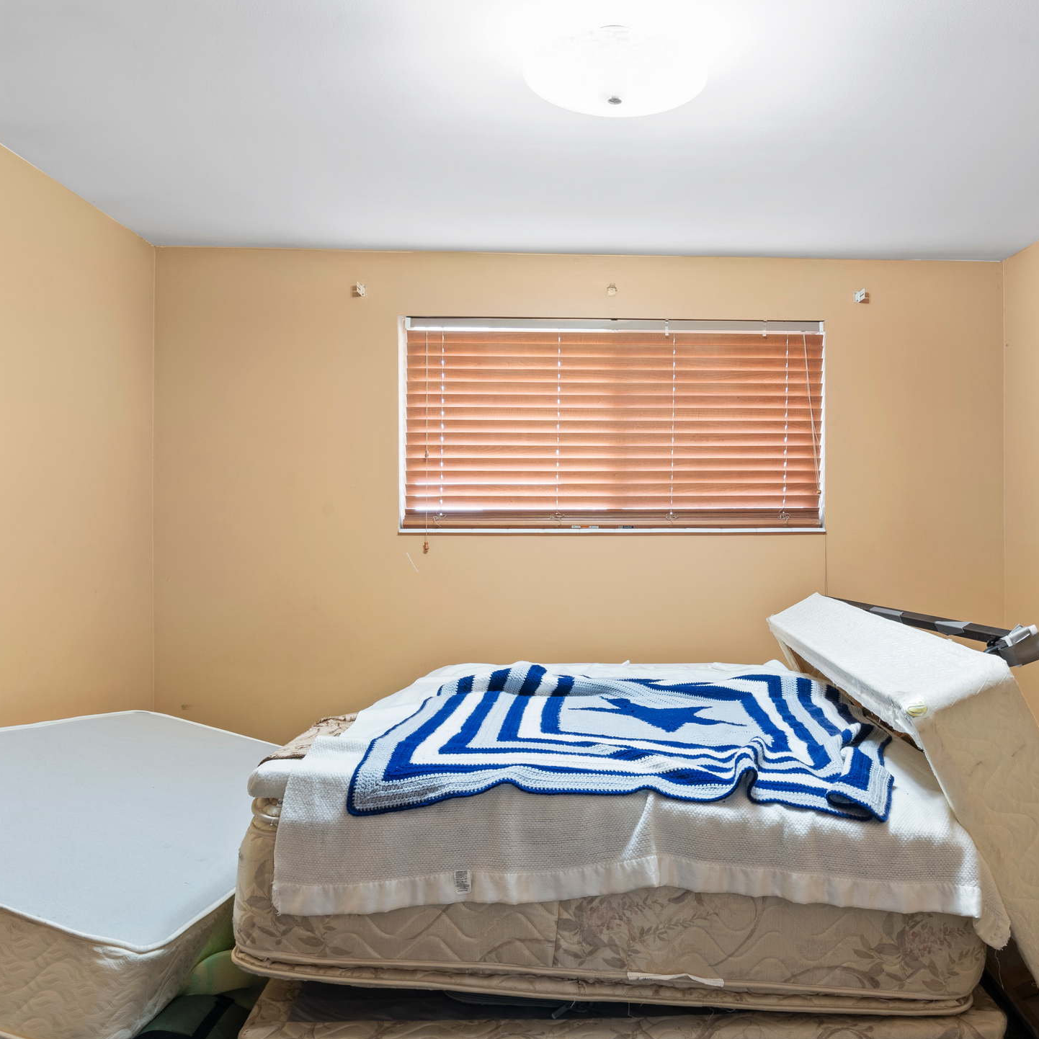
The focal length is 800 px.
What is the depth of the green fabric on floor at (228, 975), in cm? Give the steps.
Edge pixels: (182, 988), (266, 978)
True size ≈ 17.8 cm
Apparent size = √((266 − 182)² + (988 − 978)²) = 85 px
Depth = focal length × true size / apparent size = 800 × 17.8 / 85 = 167.5 cm
